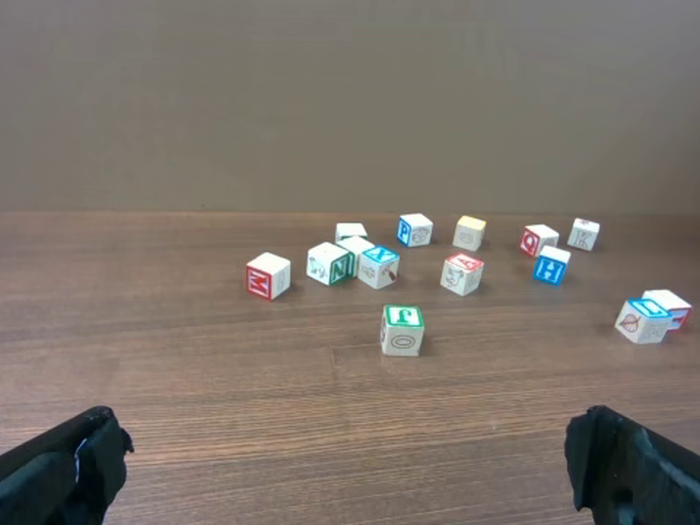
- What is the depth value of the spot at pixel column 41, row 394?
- 32.0 cm
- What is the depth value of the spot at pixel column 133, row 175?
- 56.7 cm
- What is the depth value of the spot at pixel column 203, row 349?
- 37.5 cm
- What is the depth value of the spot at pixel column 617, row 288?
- 52.3 cm
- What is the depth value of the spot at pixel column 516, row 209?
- 69.0 cm
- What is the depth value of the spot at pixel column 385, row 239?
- 57.6 cm
